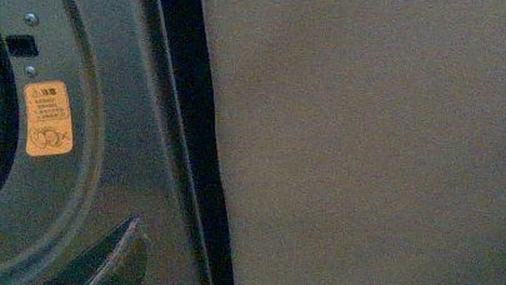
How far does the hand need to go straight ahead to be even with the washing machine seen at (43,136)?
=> 23 cm
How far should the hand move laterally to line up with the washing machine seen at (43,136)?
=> Left: 20 cm
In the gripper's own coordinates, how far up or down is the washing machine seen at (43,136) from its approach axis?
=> Down: 13 cm
